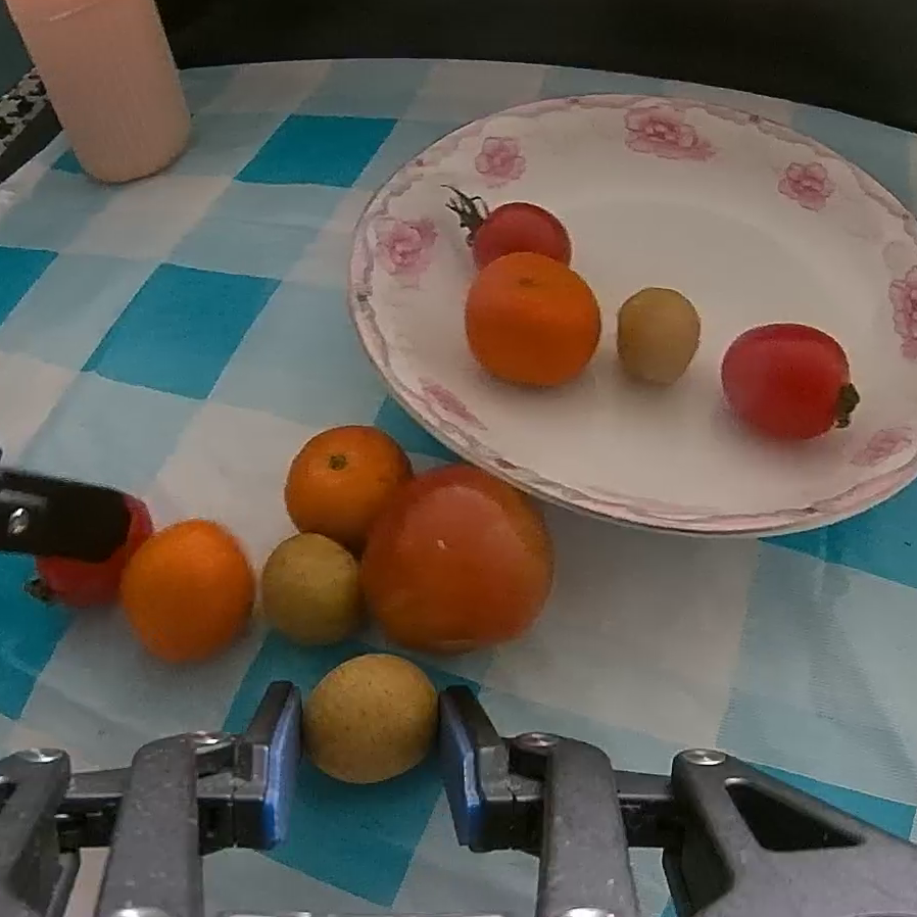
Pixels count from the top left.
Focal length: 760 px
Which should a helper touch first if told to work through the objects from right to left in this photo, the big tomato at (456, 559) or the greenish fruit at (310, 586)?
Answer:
the big tomato
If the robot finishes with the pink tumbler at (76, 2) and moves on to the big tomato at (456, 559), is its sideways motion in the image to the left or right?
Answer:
right
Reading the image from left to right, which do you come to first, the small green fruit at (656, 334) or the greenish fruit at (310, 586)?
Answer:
the greenish fruit
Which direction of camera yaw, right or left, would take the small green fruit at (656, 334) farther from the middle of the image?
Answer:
left
